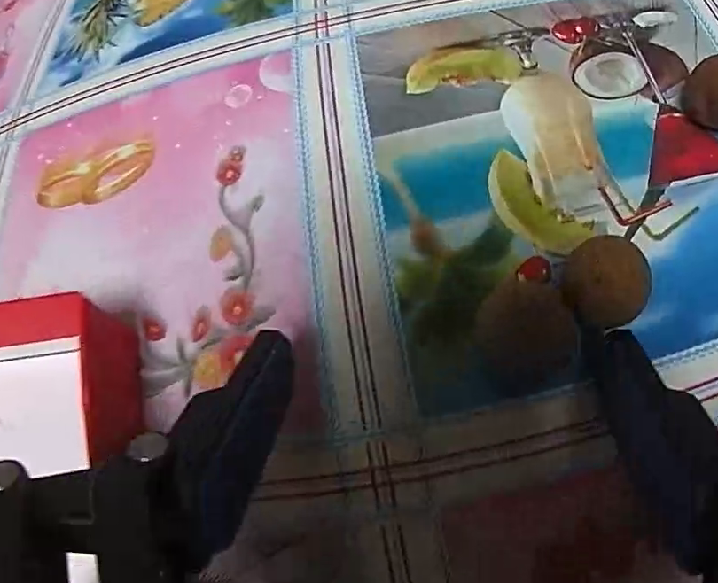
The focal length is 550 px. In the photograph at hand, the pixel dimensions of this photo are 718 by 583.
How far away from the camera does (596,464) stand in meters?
0.112

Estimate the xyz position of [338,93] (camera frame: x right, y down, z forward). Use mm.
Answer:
(-8, -62, 166)

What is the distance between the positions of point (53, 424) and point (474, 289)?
126 mm

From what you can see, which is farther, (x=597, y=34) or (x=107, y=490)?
(x=597, y=34)

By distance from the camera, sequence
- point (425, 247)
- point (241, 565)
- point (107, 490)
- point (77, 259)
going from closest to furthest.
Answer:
point (107, 490) → point (241, 565) → point (425, 247) → point (77, 259)

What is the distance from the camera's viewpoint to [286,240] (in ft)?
0.493

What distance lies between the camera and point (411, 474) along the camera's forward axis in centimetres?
12.1

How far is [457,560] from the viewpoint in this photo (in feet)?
0.366

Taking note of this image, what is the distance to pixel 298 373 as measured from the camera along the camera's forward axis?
136mm

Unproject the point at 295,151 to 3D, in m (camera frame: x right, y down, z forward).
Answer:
(-0.020, -0.042, 0.160)

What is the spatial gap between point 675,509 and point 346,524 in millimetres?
75

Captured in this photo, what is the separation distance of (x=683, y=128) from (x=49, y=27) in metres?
0.288

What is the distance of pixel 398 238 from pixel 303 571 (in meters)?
0.089

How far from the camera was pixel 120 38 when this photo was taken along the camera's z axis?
0.667ft

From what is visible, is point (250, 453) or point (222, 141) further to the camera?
point (222, 141)

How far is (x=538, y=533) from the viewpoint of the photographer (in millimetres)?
110

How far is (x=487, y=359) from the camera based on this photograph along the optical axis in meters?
0.116

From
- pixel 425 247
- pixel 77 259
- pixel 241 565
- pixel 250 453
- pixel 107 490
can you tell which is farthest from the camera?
pixel 77 259

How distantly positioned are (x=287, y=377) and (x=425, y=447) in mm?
35

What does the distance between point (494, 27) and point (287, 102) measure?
7.4 cm

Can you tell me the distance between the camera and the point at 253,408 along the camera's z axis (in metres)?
0.102

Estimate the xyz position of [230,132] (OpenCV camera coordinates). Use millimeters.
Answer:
(-43, -50, 168)

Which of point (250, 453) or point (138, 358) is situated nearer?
point (250, 453)
